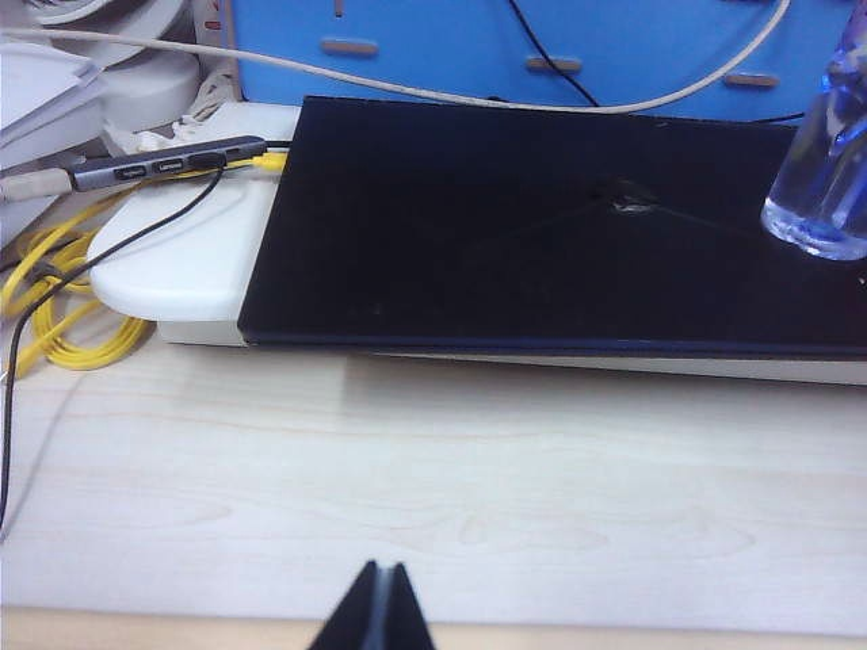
How much approach distance remains between the fingertips and the laptop lid? Reply in plain English.

Projected onto the approach axis, the distance from the fingertips to the laptop lid comes to 212 millimeters.

Are you pointing at the laptop lid closely enough that the miss is under 30 millimeters?

no

